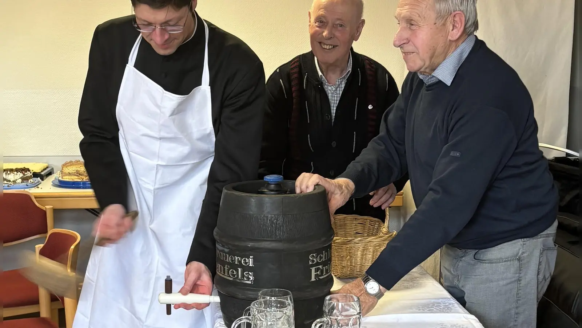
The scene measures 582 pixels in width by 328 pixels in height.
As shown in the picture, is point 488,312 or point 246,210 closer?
point 246,210

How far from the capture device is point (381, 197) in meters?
2.07

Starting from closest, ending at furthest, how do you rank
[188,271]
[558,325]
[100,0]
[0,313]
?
[0,313]
[188,271]
[558,325]
[100,0]

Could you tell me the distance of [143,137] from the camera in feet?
5.55

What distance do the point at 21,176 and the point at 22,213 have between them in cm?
46

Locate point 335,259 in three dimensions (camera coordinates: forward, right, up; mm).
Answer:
(1575, 122, -260)

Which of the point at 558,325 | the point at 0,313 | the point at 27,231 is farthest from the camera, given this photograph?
the point at 27,231

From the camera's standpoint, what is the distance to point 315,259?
1.20 m

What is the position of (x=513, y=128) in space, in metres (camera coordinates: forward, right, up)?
(1.38, 0.53, 0.09)

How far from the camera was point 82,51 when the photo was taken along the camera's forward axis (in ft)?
12.8

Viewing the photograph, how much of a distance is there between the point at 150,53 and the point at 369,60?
1127 mm

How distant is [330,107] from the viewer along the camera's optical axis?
2.39m

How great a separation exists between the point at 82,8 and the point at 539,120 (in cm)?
296

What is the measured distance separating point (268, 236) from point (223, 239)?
0.11m

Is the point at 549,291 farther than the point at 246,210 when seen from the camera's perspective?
Yes

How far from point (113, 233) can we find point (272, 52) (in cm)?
265

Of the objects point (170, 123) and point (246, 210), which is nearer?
point (246, 210)

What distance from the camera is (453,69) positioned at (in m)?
1.49

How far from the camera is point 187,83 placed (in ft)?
5.46

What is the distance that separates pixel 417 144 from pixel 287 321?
720mm

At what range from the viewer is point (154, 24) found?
4.93 ft

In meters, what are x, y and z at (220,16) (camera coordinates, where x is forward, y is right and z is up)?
(3.96, -0.48, 1.01)

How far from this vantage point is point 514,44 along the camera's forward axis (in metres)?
3.11
